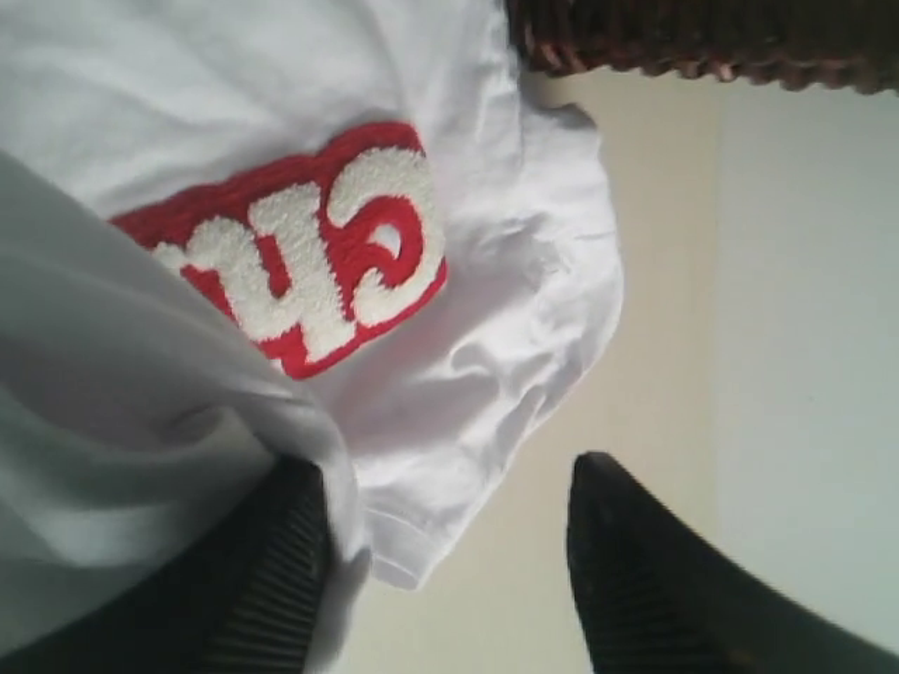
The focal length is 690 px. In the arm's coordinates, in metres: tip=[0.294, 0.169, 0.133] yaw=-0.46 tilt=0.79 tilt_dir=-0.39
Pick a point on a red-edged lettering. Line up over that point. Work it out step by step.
Red-edged lettering: pixel (311, 254)
Spot straight below the gripper: (119, 315)
Gap right in the picture ≈ 0.065 m
Gap up in the picture ≈ 0.010 m
Picture right, in the arm's axes = (cos(yaw), sin(yaw)) = (cos(-0.46), sin(-0.46)) = (0.896, -0.444)
Picture up, in the arm's axes = (-sin(yaw), cos(yaw)) = (0.444, 0.896)
Move = gap right * picture right + gap up * picture up = 0.065 * (0.896, -0.444) + 0.010 * (0.444, 0.896) = (0.063, -0.020) m
New position = tip + move = (0.294, 0.169) + (0.063, -0.020) = (0.357, 0.149) m
Length of the move = sqrt(0.063^2 + (-0.020)^2) = 0.066 m
Lined up before the move (within 0.02 m)? 0.066 >= 0.02, so no
